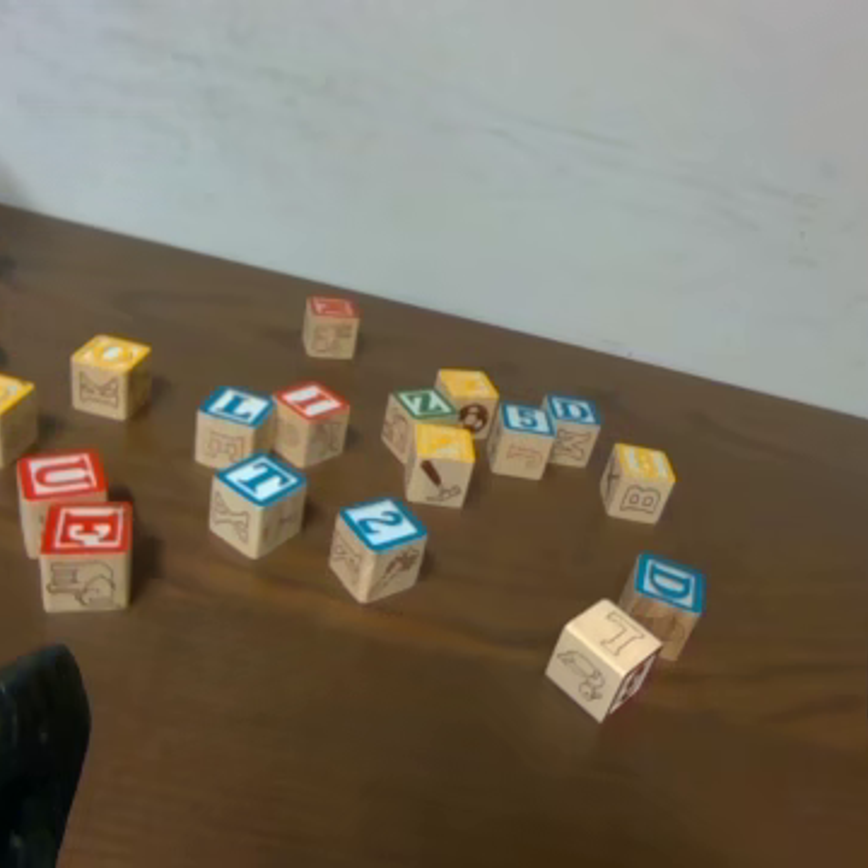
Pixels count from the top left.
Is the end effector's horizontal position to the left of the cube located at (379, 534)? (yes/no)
no

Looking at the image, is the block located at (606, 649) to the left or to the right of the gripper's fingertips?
right

